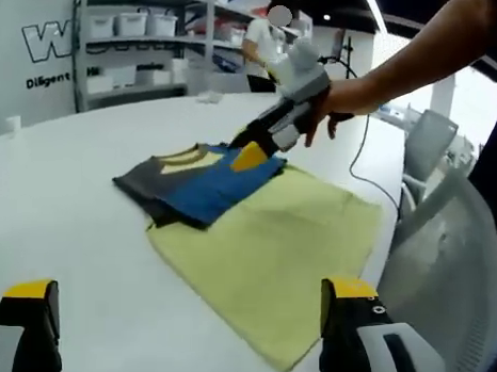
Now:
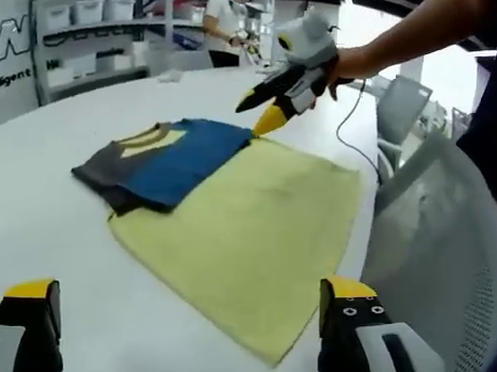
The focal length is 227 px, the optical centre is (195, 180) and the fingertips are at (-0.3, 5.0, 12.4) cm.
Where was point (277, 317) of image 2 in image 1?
[292, 329]
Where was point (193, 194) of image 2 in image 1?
[228, 215]
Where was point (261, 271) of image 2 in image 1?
[283, 289]
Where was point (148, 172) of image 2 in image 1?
[187, 189]
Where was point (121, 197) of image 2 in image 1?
[160, 210]
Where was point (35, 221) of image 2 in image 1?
[73, 222]
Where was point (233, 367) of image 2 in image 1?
[247, 370]
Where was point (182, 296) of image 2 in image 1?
[212, 307]
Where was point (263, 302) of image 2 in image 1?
[282, 315]
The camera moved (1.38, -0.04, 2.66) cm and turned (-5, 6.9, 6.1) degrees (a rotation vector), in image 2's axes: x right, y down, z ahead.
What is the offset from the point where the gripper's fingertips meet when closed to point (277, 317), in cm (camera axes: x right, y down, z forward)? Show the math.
Same point in image 1: (292, 329)
Lens distortion: too large to triangulate
Estimated depth ≈ 16.3 cm
Right of the camera ≈ 7.1 cm
Down from the camera ≈ 12.0 cm
From the fingertips = (right, down, depth) − fingertips = (7.1, 12.0, 16.3) − (-0.3, 5.0, 12.4) = (7.4, 7.0, 3.9) cm
If I closed now, would that point be between the fingertips? no
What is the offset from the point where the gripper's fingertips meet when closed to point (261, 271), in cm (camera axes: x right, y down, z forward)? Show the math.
Same point in image 1: (283, 289)
Lens distortion: too large to triangulate
Estimated depth ≈ 20.6 cm
Right of the camera ≈ 6.6 cm
Down from the camera ≈ 9.0 cm
From the fingertips = (right, down, depth) − fingertips = (6.6, 9.0, 20.6) − (-0.3, 5.0, 12.4) = (6.9, 4.0, 8.2) cm
If I closed now, would that point be between the fingertips? no
